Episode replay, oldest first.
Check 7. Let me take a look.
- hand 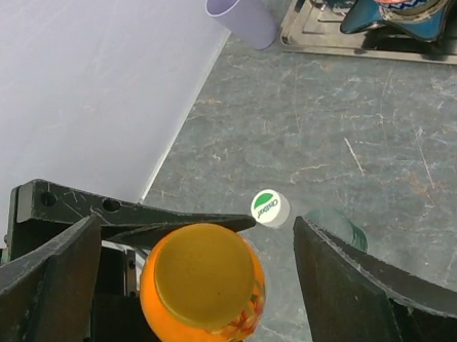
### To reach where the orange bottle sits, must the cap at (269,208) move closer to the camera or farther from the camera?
Closer.

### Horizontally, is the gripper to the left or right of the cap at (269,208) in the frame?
Left.

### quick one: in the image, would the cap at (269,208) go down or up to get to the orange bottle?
Down.

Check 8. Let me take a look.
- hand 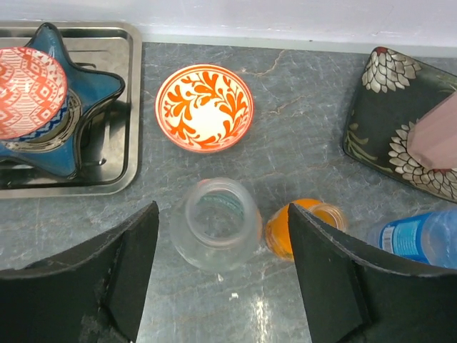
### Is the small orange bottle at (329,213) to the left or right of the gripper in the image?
Right.

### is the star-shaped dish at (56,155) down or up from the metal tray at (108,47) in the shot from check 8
Down.

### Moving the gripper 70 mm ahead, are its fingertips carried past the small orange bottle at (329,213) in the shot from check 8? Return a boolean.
True

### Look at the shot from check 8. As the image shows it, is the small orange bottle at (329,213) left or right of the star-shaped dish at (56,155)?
Right.

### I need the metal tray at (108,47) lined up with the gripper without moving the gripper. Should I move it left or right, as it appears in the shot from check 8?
Right.

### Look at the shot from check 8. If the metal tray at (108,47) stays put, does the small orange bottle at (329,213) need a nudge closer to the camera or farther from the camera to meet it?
Farther.

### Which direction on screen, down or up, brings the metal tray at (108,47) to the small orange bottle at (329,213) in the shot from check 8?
Down.

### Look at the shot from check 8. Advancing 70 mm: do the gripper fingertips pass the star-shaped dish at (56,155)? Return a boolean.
False

